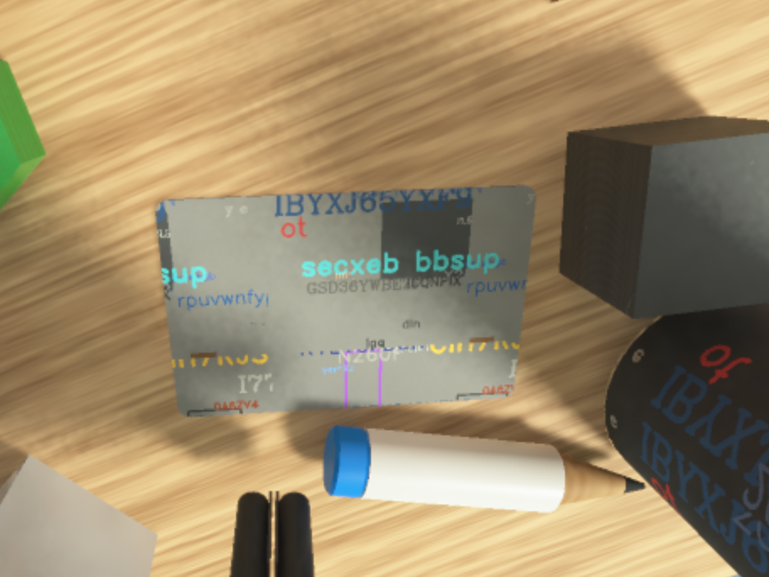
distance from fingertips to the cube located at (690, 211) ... 107mm.
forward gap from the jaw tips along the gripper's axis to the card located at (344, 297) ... 16mm.
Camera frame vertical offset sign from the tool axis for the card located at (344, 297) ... Up.
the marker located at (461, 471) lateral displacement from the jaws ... Right by 45mm.
